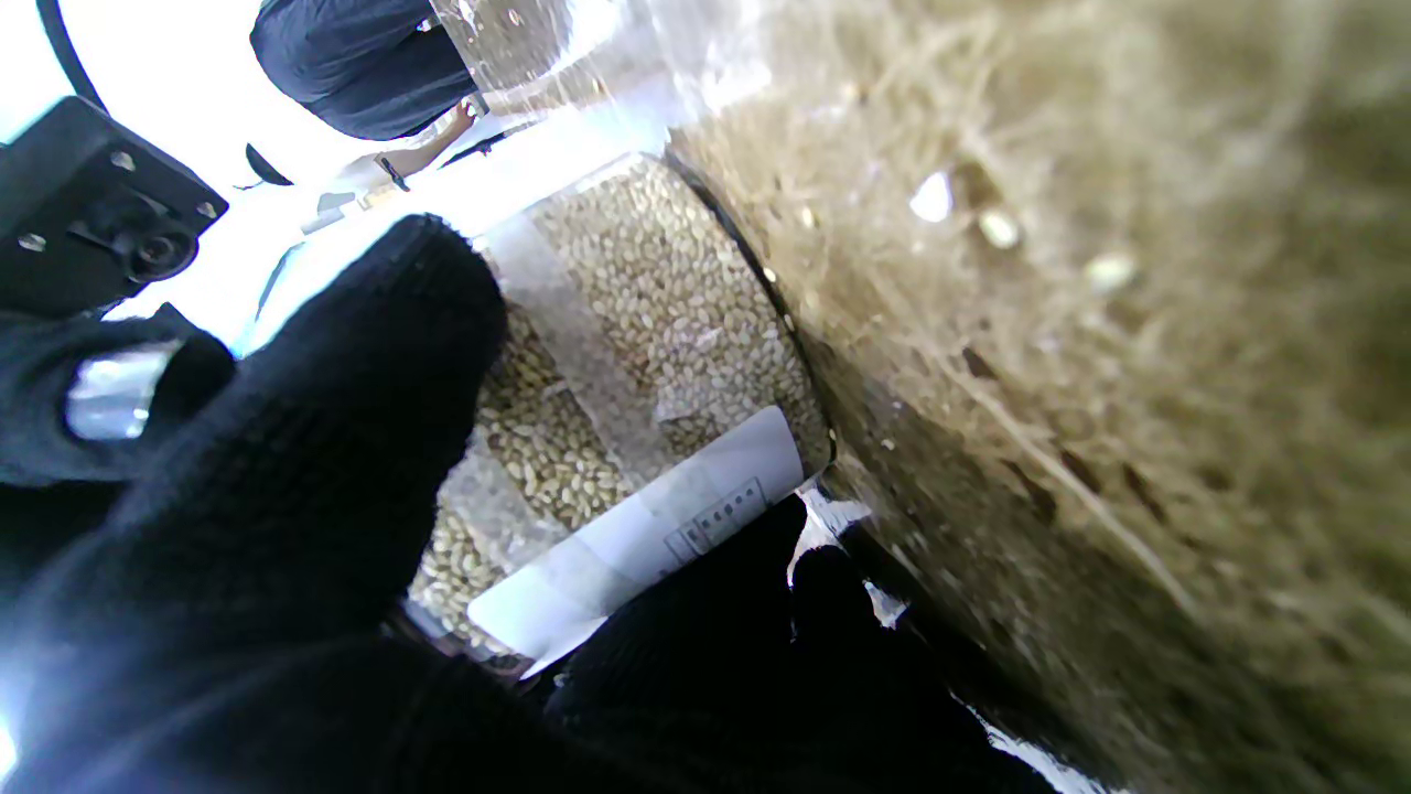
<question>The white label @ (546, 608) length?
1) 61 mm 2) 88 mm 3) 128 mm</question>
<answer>1)</answer>
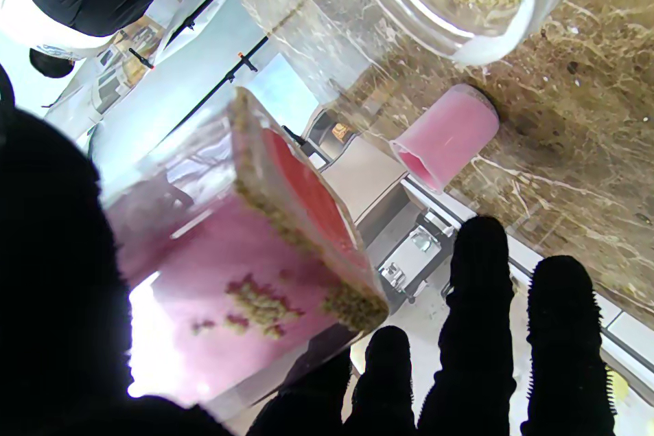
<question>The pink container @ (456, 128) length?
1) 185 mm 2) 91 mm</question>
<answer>2)</answer>
